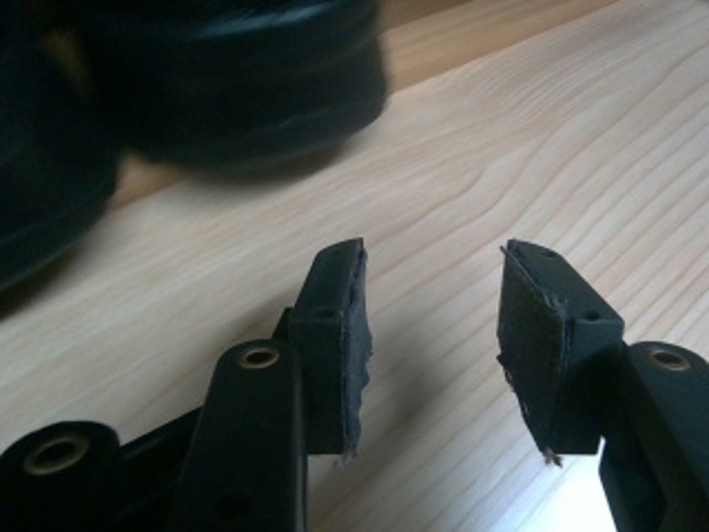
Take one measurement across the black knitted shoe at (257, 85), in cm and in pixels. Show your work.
Actual size ≈ 7.4 cm
Edges: (96, 85), (384, 85)
Size in the image = 384 - 96 = 288 px
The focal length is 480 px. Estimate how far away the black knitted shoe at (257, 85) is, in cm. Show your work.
Depth = focal length * actual size / size in the image = 480 * 7.4 / 288 = 12.3 cm
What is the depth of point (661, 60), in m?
0.21
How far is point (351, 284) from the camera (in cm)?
8.1
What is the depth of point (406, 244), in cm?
14.5
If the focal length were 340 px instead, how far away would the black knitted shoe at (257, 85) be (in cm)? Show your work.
Depth = focal length * actual size / size in the image = 340 * 7.4 / 288 = 8.7 cm
